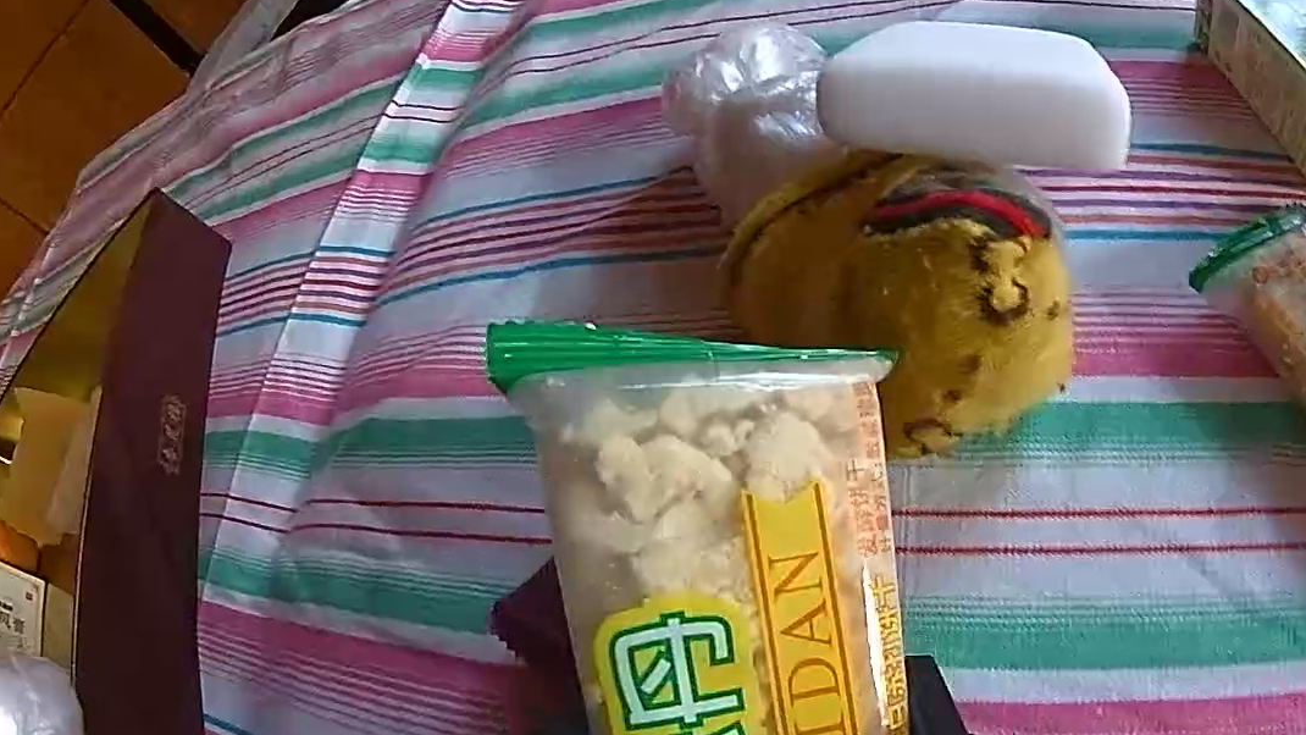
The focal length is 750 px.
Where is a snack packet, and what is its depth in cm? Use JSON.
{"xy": [714, 484], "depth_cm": 9.8}
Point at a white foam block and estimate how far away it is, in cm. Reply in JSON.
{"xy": [958, 92], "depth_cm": 11.8}
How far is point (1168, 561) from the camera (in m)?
0.135
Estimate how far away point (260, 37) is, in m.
0.585
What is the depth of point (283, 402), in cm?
23.1
